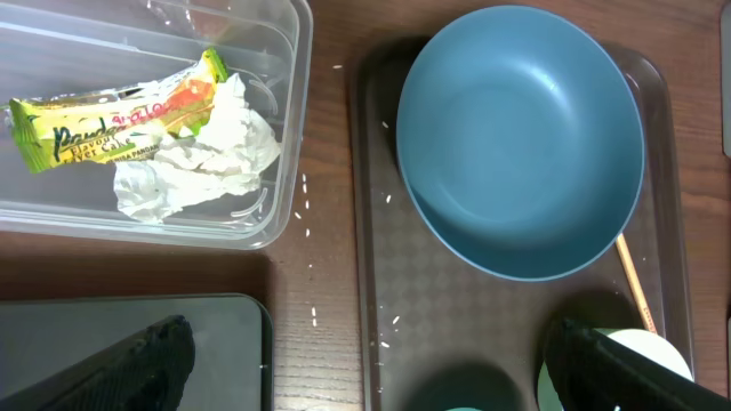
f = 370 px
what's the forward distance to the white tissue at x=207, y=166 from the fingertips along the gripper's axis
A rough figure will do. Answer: 15 cm
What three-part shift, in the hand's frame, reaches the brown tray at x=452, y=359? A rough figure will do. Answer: 7 cm right; 17 cm down; 14 cm forward
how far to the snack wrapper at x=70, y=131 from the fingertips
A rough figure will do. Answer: 23 cm
